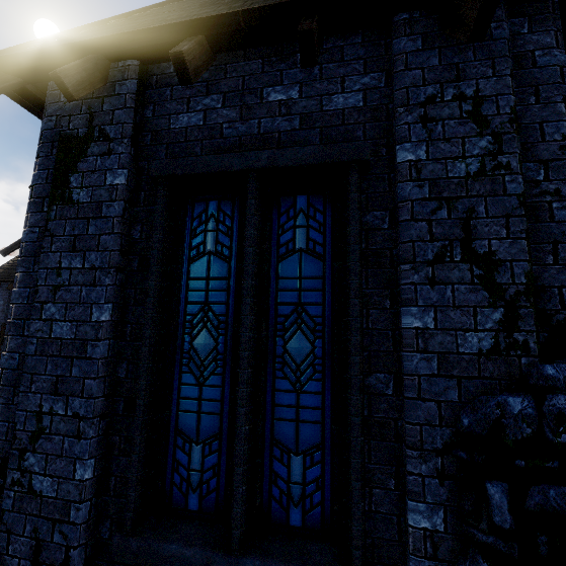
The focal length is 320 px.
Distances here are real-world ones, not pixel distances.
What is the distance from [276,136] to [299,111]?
1.15ft

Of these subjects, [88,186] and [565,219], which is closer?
[565,219]

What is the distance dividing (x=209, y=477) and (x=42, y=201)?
147 inches

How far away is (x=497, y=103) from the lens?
2860 millimetres

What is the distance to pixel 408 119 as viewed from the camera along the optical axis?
2.99 meters

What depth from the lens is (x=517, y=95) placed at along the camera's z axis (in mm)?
3033

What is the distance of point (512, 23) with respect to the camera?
3151mm

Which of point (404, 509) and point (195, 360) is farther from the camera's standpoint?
point (195, 360)

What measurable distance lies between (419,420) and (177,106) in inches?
162

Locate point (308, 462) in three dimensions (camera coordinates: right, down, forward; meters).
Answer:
(0.23, 1.65, 2.99)

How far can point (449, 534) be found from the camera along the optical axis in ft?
7.95

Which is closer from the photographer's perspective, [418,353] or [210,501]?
[418,353]

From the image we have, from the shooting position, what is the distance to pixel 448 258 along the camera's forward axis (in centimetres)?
273

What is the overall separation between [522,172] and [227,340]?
3.06 metres

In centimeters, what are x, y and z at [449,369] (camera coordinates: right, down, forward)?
(132, 68, 260)

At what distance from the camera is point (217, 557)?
2.77 m

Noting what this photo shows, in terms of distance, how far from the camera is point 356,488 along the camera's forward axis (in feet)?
8.77

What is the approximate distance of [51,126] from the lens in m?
4.11

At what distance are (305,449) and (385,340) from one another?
1.25 metres

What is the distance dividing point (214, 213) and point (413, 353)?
246 cm

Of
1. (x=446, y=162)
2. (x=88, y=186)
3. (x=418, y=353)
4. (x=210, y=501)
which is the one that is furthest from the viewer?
(x=88, y=186)

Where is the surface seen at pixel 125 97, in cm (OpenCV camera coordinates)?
(-182, -214, 369)

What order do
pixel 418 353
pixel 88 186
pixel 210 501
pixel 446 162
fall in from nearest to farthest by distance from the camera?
pixel 418 353 → pixel 446 162 → pixel 210 501 → pixel 88 186
